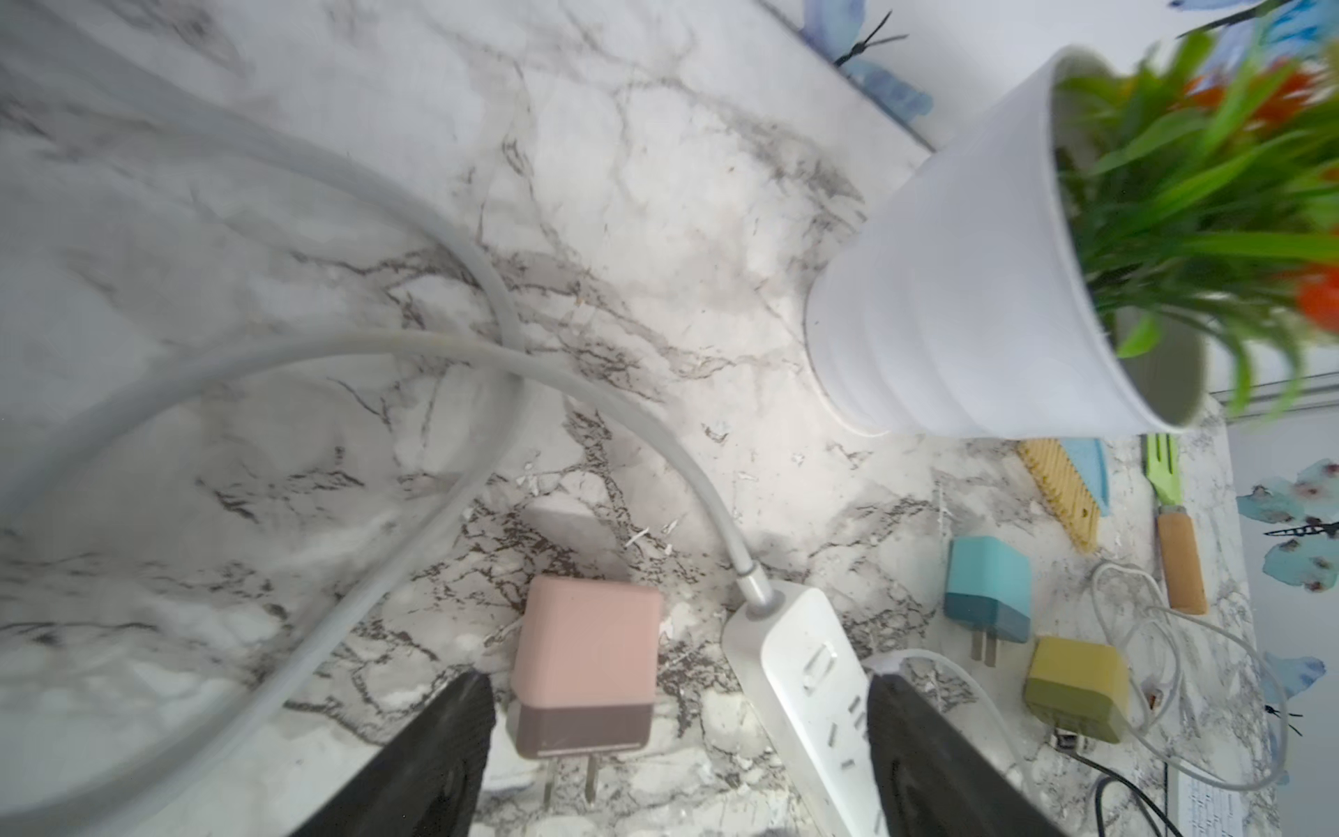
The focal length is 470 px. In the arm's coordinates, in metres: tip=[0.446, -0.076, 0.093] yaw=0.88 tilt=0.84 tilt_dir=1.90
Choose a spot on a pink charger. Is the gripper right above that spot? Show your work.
Pink charger: pixel (586, 660)
Spot straight below the gripper: (583, 641)
Error right in the image ≈ 0.002 m
Error up in the image ≈ -0.005 m
Image right, in the arm's axes = (cos(yaw), sin(yaw)) = (cos(0.88), sin(0.88)) = (0.637, 0.771)
Image up, in the arm's axes = (-sin(yaw), cos(yaw)) = (-0.771, 0.637)
Move = error right × image right + error up × image up = 0.002 × (0.637, 0.771) + (-0.005) × (-0.771, 0.637) = (0.005, -0.002) m
Target = tip + move = (0.446, -0.076) + (0.005, -0.002) = (0.451, -0.078) m
Distance to move = √(0.005² + (-0.002)²) = 0.005 m
Lined up (within 0.02 m)? 0.005 < 0.02, so yes
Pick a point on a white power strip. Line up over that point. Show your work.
White power strip: pixel (804, 689)
Spot straight below the gripper: (583, 641)
Error right in the image ≈ 0.089 m
Error up in the image ≈ -0.025 m
Image right, in the arm's axes = (cos(yaw), sin(yaw)) = (cos(0.88), sin(0.88)) = (0.637, 0.771)
Image up, in the arm's axes = (-sin(yaw), cos(yaw)) = (-0.771, 0.637)
Move = error right × image right + error up × image up = 0.089 × (0.637, 0.771) + (-0.025) × (-0.771, 0.637) = (0.076, 0.053) m
Target = tip + move = (0.446, -0.076) + (0.076, 0.053) = (0.522, -0.023) m
Distance to move = √(0.076² + 0.053²) = 0.093 m
Already lined up (within 0.02 m)? 0.093 ≥ 0.02, so no
